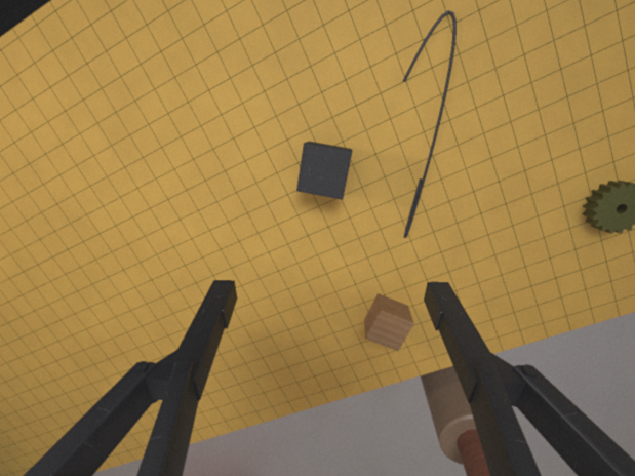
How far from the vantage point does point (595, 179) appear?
0.34 m

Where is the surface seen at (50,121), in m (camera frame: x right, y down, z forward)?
(-0.300, -0.131, 0.372)

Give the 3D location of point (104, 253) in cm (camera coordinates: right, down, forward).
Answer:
(-27.1, 2.0, 41.9)

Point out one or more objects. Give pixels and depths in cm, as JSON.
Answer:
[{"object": "gear", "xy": [616, 206], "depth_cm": 32.9}, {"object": "block", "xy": [323, 169], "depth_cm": 31.5}, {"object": "cube", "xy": [388, 322], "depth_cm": 36.7}]

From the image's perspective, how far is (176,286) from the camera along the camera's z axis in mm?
425

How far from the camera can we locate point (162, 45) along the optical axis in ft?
1.10

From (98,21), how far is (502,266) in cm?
50.2

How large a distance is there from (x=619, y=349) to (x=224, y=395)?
4.889ft

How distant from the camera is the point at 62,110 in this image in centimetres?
36.7

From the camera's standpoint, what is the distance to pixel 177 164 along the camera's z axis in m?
0.37

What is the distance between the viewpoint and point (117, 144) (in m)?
0.37

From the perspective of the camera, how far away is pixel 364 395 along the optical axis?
1410 millimetres

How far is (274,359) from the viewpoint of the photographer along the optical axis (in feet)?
1.47

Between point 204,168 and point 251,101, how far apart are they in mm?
92

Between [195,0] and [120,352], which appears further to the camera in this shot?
[120,352]

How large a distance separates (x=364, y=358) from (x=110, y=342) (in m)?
0.35

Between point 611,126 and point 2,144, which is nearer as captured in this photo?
point 611,126

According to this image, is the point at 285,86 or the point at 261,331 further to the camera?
the point at 261,331
